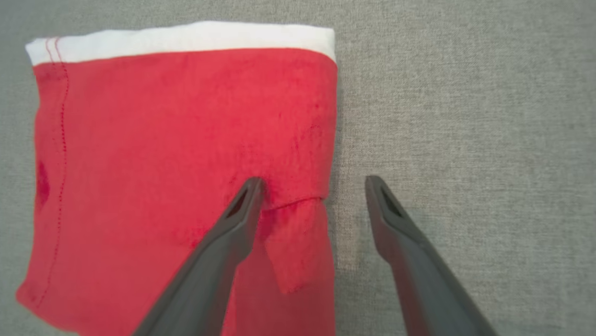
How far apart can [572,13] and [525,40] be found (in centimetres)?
3.3

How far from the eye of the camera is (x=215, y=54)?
0.12 m

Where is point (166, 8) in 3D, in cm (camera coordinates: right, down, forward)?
(-10.4, -12.6, 19.9)

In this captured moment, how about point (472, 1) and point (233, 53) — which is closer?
point (233, 53)

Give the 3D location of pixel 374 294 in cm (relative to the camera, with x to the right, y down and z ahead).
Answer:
(3.8, 6.3, 12.8)

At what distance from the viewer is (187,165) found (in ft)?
0.40

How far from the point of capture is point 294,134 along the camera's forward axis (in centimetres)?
11.3

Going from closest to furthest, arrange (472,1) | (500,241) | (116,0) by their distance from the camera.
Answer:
(500,241) → (472,1) → (116,0)

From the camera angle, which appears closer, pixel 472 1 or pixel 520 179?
pixel 520 179

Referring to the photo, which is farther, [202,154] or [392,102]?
[392,102]

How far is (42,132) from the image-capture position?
13.5cm

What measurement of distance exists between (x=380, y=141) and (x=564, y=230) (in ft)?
0.31

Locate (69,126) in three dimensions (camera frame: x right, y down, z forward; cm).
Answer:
(-11.9, -2.2, 13.2)

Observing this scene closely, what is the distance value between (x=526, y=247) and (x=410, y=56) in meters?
0.11

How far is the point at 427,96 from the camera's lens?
137mm

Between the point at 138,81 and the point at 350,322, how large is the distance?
15.9 centimetres

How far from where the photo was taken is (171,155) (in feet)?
0.40

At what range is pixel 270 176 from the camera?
0.11 metres

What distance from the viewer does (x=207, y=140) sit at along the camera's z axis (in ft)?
0.40

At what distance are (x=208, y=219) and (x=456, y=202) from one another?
11.9 cm

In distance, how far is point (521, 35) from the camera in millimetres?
132

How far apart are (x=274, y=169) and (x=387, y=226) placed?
0.173 feet

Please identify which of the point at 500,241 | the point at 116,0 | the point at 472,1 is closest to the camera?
the point at 500,241
